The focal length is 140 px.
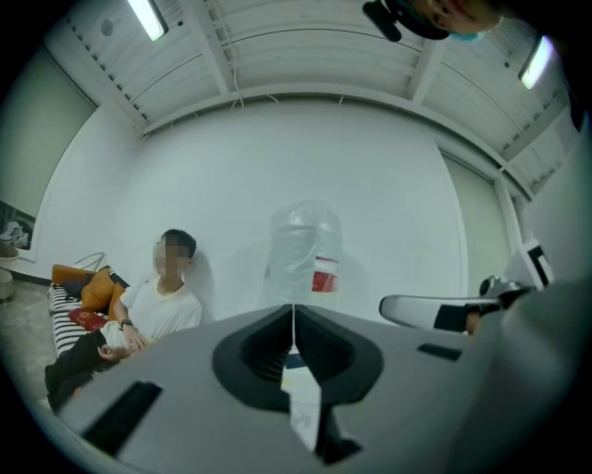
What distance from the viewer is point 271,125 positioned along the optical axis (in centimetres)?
87.8

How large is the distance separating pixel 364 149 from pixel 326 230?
76.6 centimetres

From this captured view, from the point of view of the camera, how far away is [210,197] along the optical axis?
2.388 ft

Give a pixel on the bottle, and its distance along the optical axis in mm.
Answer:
[304, 247], 369 mm

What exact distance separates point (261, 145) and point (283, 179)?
1.128ft

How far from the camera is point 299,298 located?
13.15 inches

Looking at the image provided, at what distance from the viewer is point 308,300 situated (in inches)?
13.03

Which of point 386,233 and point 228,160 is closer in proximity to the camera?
point 386,233

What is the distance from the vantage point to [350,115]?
35.42 inches

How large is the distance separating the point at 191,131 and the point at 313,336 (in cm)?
171.4

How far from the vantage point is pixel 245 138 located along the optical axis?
850mm

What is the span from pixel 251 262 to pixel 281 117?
1119 mm

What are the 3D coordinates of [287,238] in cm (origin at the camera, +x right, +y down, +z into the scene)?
(-2.6, 0.3, 38.5)

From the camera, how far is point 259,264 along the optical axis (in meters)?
0.611

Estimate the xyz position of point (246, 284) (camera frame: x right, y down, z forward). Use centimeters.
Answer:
(-22.5, 21.3, 59.0)

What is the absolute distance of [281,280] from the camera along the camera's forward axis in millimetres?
356

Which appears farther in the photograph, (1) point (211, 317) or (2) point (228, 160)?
(2) point (228, 160)

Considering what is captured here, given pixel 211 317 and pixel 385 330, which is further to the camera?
pixel 211 317
